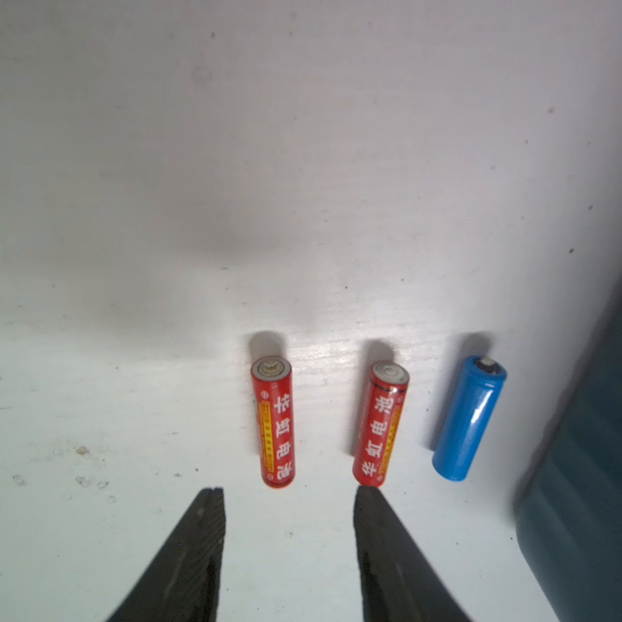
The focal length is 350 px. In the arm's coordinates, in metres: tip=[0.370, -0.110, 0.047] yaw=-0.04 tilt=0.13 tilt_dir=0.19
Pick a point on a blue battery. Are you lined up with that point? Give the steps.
Blue battery: pixel (482, 377)
Spot straight below the gripper: (285, 434)
Gap right in the picture ≈ 0.068 m
Gap up in the picture ≈ 0.015 m
Picture right, in the arm's axes = (cos(yaw), sin(yaw)) = (cos(-0.04), sin(-0.04)) = (0.999, -0.040)
Picture up, in the arm's axes = (-sin(yaw), cos(yaw)) = (0.040, 0.999)
Move = gap right × picture right + gap up × picture up = 0.068 × (0.999, -0.040) + 0.015 × (0.040, 0.999) = (0.069, 0.012) m
Goal = tip + move = (0.370, -0.110) + (0.069, 0.012) = (0.439, -0.098) m
Distance to move = √(0.069² + 0.012²) = 0.070 m
Lined up (within 0.02 m)? 0.070 ≥ 0.02, so no
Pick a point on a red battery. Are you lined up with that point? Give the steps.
Red battery: pixel (272, 370)
Spot straight below the gripper: (285, 434)
Gap right in the picture ≈ -0.004 m
Gap up in the picture ≈ 0.022 m
Picture right, in the arm's axes = (cos(yaw), sin(yaw)) = (cos(-0.04), sin(-0.04)) = (0.999, -0.040)
Picture up, in the arm's axes = (-sin(yaw), cos(yaw)) = (0.040, 0.999)
Move = gap right × picture right + gap up × picture up = -0.004 × (0.999, -0.040) + 0.022 × (0.040, 0.999) = (-0.003, 0.022) m
Goal = tip + move = (0.370, -0.110) + (-0.003, 0.022) = (0.367, -0.088) m
Distance to move = √((-0.003)² + 0.022²) = 0.022 m
Lined up (within 0.02 m)? 0.022 ≥ 0.02, so no
